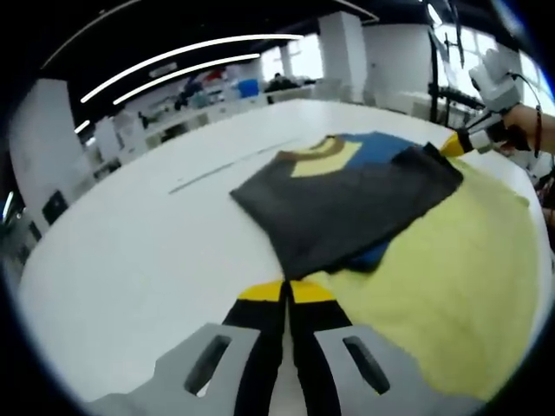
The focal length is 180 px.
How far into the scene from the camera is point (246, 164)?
305mm

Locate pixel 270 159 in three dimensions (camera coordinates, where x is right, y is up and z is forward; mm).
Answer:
(-22, 75, 304)

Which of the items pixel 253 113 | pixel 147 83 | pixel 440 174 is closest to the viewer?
pixel 440 174

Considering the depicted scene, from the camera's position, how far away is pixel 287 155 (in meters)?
0.285

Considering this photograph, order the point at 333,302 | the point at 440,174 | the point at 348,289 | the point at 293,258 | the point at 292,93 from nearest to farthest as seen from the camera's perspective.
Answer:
1. the point at 333,302
2. the point at 348,289
3. the point at 293,258
4. the point at 440,174
5. the point at 292,93

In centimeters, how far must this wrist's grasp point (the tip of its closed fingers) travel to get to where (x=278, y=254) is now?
2.1

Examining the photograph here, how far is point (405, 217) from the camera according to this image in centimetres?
14.9

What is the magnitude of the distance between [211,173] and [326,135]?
0.239m

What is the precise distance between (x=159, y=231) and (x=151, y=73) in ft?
21.053

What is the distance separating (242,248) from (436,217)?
197 mm

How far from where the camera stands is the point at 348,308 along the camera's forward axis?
99mm

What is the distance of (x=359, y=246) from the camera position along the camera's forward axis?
0.438ft

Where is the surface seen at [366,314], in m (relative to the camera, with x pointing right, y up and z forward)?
(0.052, -0.071, 0.094)

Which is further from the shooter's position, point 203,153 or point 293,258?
point 203,153

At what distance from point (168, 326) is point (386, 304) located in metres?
0.162

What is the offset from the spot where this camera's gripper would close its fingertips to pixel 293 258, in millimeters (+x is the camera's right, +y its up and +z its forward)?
(10, 9, 11)

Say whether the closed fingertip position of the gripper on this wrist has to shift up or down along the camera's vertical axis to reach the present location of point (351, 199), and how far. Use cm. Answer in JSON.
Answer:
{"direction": "up", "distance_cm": 5.4}

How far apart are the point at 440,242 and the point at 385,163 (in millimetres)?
148

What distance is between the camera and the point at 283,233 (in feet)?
0.519

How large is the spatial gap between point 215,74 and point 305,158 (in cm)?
628.9

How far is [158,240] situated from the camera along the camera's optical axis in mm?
183

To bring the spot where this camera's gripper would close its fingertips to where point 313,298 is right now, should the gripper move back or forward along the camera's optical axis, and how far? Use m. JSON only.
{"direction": "back", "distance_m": 0.036}

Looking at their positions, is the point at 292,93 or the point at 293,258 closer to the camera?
the point at 293,258

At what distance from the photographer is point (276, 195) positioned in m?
0.209

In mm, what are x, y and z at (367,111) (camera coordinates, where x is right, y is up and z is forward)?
(297, 329, 553)

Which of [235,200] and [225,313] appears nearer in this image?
[225,313]

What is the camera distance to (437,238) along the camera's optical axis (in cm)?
12.3
